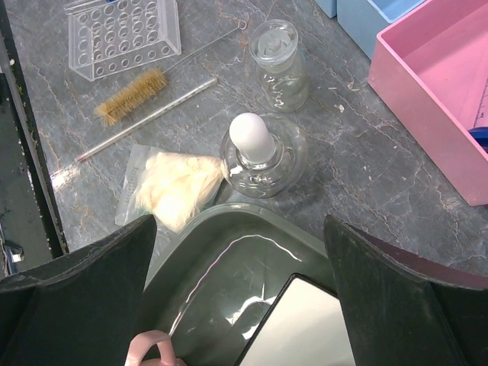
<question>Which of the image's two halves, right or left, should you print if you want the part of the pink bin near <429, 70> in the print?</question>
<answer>right</answer>
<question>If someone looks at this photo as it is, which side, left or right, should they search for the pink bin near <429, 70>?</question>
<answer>right</answer>
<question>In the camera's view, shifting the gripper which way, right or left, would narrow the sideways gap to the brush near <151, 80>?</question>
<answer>left</answer>
